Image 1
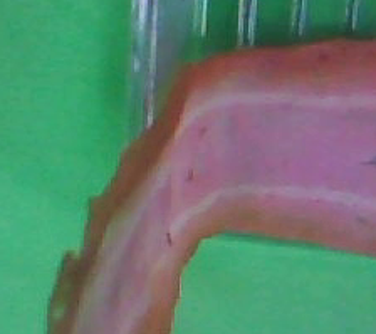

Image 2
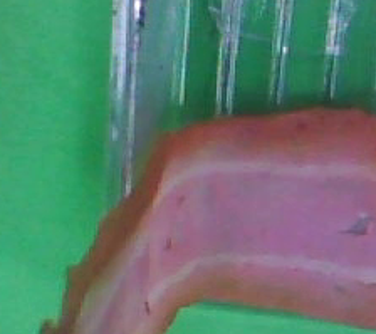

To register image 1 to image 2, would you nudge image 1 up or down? down
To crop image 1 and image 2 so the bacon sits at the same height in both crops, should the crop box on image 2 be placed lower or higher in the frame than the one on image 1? lower
